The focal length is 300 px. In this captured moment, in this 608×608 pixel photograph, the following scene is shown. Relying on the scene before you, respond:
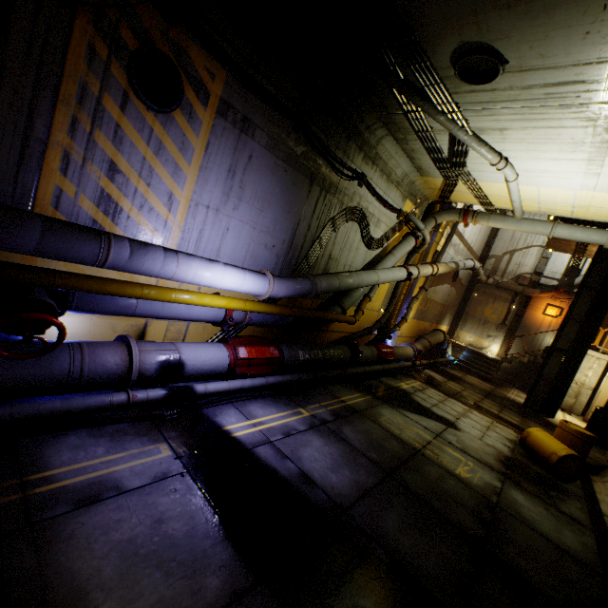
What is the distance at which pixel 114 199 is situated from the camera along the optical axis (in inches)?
190

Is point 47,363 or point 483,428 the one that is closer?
point 47,363

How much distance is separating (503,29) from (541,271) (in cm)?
1966

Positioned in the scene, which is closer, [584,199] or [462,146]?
[462,146]

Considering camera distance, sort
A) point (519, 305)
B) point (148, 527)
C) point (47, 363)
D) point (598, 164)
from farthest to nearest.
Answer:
point (519, 305) → point (598, 164) → point (47, 363) → point (148, 527)

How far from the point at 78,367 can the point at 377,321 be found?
10.9 metres

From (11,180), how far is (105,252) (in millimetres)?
1554

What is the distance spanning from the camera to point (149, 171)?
504cm

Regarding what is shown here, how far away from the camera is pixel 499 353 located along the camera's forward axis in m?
20.8

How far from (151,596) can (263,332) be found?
611 cm

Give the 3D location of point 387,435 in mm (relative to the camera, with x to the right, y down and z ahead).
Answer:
(1809, 2864, 6617)

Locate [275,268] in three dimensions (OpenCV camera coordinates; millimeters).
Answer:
(-725, -922, 7867)

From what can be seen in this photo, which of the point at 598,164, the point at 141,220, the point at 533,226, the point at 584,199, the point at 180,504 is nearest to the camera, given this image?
the point at 180,504

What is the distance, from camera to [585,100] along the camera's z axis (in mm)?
5254

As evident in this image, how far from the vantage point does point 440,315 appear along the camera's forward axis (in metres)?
20.1

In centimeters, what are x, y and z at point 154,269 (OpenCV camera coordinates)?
(-218, -51, 443)

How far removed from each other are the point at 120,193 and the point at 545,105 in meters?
7.75

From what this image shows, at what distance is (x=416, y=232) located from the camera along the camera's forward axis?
11414mm

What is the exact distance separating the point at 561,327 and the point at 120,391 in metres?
17.3

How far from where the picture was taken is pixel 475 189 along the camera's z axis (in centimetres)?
998

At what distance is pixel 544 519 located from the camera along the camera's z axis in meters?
5.57

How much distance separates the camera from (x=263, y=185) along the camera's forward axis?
6730mm
